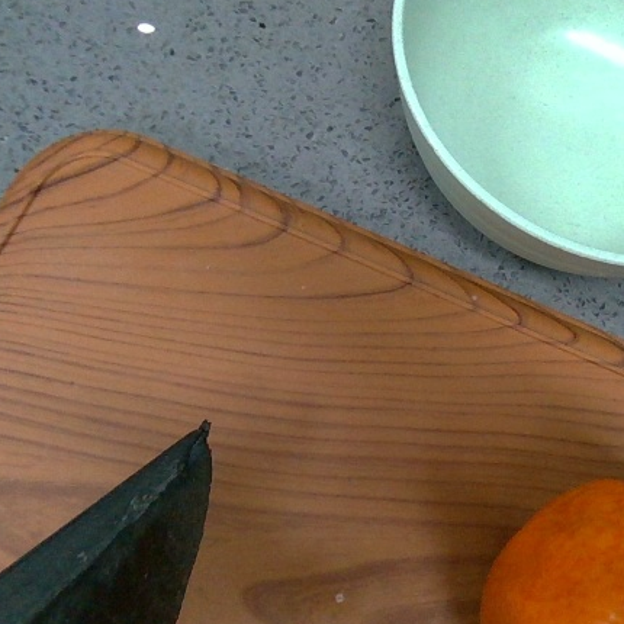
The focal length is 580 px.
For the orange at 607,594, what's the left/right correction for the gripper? Probably 0.033 m right.
